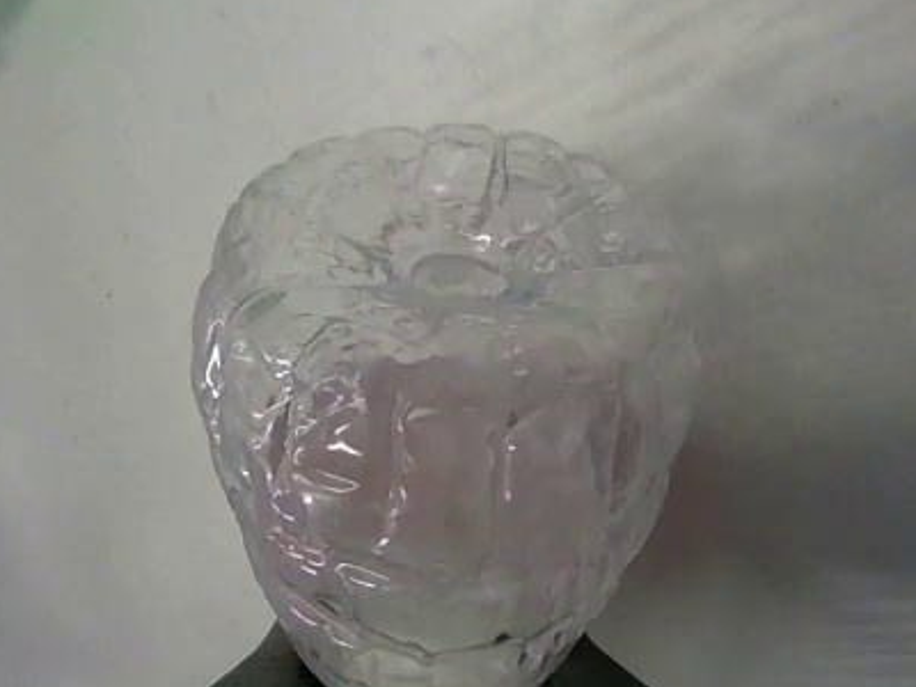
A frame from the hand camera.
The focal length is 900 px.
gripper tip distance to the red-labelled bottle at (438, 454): 7 centimetres.
